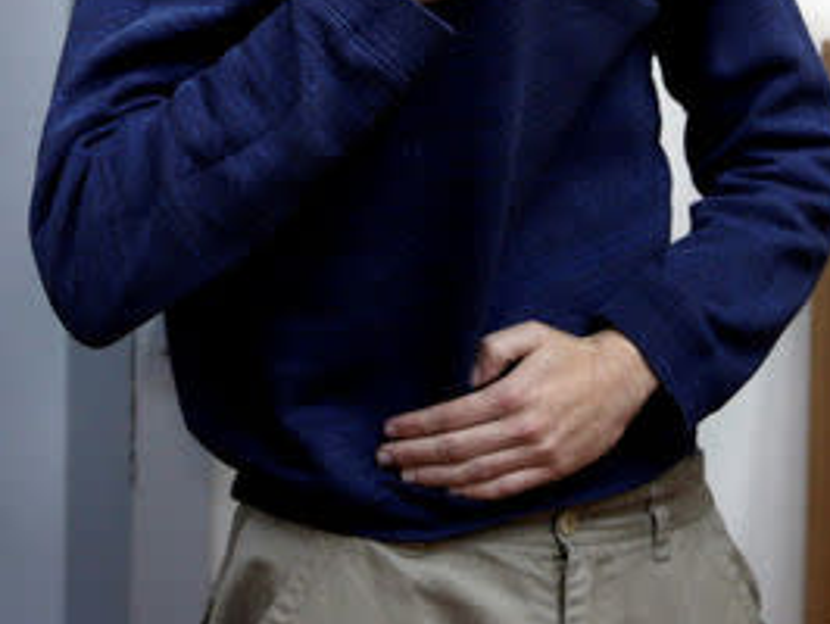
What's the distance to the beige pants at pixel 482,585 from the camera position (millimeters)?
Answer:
The depth is 1942 millimeters.
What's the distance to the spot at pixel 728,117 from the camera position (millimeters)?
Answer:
The depth is 2086 millimeters.
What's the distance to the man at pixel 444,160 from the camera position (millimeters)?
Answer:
The depth is 1911 millimeters.
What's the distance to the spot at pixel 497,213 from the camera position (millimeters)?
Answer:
The depth is 1905 millimeters.
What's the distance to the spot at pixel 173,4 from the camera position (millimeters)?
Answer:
The depth is 1896 millimeters.
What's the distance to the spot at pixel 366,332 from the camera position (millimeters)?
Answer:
The depth is 1931 millimeters.
